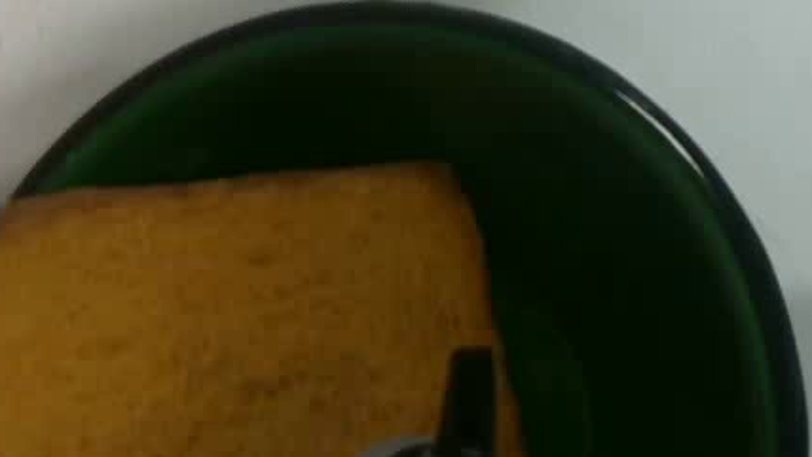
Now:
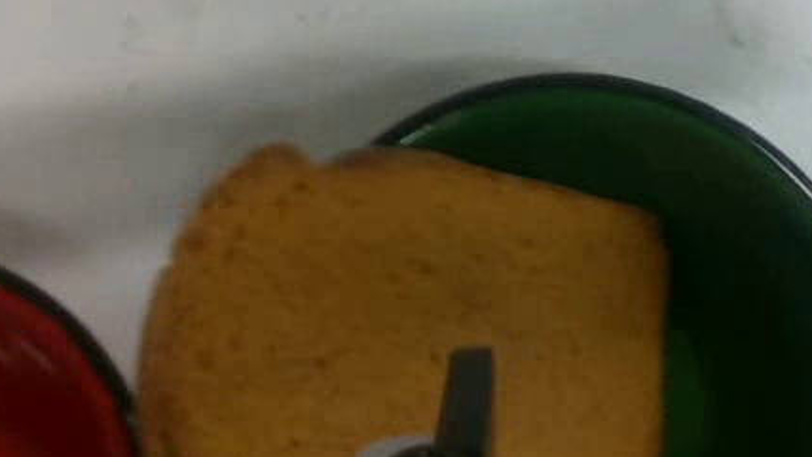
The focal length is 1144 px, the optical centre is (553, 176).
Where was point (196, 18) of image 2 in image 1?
out of view
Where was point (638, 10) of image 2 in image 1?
out of view
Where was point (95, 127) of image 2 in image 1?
out of view
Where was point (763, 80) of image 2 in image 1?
out of view
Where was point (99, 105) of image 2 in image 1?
out of view
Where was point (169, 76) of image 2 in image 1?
out of view
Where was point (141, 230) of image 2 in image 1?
out of view
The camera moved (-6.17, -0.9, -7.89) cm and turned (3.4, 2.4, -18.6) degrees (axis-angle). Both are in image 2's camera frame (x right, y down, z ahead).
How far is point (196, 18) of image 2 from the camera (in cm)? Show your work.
Match in image 1: out of view, so can't triangulate
Depth by eye ≈ 36.1 cm
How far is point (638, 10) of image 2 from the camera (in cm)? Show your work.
Match in image 1: out of view, so can't triangulate
Depth by eye ≈ 36.0 cm
